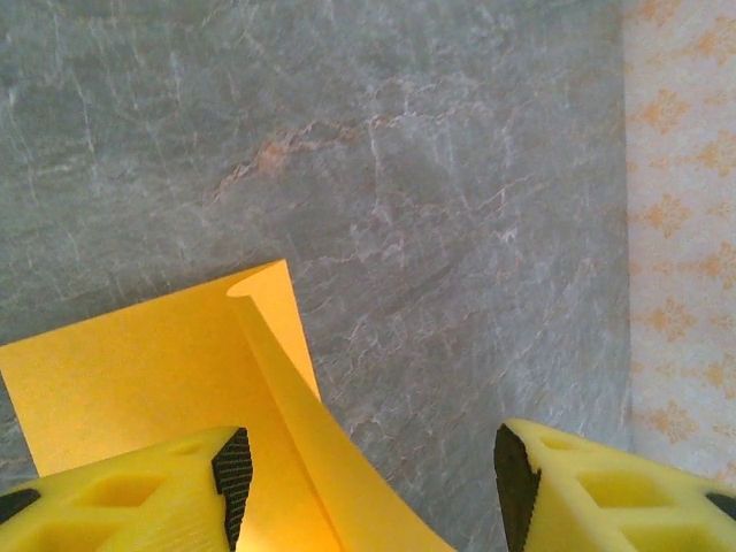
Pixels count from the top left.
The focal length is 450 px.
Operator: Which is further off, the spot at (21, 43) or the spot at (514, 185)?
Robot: The spot at (514, 185)
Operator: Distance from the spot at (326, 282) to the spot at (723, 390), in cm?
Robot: 62.6 cm
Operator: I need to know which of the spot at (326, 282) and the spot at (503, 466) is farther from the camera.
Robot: The spot at (326, 282)
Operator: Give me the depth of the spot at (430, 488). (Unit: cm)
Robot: 25.1 cm
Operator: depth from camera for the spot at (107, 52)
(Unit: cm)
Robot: 13.2 cm
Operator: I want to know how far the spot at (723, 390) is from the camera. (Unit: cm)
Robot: 57.3 cm
